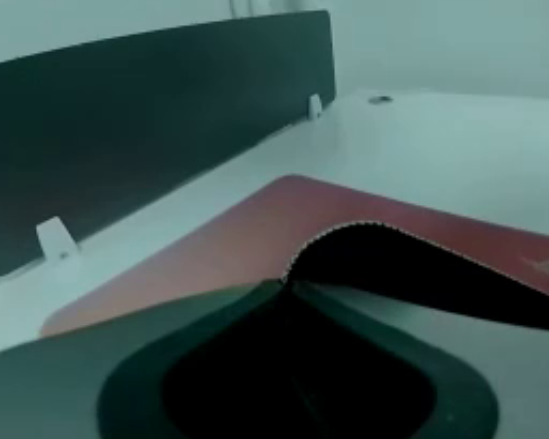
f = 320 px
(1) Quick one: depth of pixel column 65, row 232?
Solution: 38.5 cm
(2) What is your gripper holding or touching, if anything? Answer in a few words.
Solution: The edge of a reddish mat
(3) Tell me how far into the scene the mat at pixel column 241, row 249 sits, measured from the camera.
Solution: 38.0 cm
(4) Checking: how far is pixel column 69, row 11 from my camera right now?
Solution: 38.2 cm
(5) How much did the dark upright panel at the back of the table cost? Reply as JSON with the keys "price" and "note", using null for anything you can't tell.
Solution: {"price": null, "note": "The price can't be told from the photo."}
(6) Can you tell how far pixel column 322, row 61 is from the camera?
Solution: 71.3 cm
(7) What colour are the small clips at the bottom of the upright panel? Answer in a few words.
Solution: White
